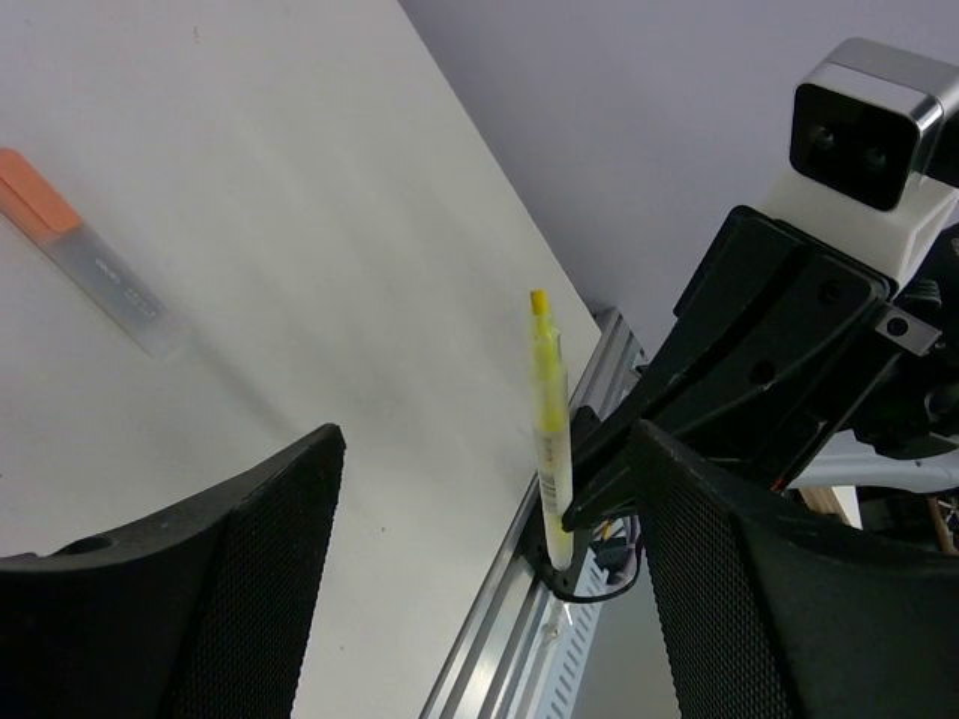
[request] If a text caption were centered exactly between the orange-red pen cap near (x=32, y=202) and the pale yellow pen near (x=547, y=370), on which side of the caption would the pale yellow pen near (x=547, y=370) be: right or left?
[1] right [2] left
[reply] 1
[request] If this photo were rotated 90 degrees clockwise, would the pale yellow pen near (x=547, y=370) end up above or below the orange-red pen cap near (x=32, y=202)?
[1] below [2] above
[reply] 1
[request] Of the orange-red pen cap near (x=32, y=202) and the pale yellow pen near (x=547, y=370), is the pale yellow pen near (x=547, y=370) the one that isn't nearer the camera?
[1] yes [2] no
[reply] 2
